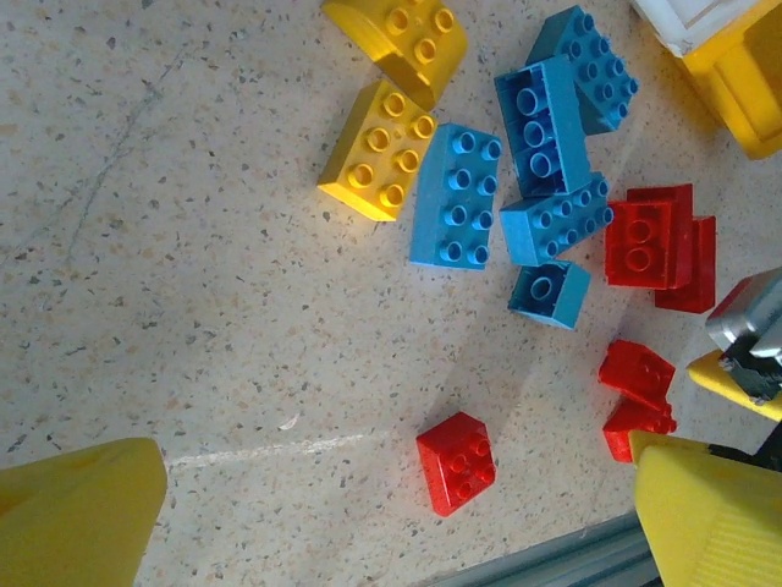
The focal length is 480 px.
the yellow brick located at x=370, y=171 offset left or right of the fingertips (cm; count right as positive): -1.1
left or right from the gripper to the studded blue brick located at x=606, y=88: right
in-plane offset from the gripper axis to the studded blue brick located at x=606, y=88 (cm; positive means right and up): 11.2, 5.5
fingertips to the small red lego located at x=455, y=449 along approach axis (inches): 4.2
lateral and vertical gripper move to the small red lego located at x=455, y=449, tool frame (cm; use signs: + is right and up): 2.8, -10.2
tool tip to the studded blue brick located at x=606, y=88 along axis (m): 0.214
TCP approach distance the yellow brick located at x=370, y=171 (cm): 12.0
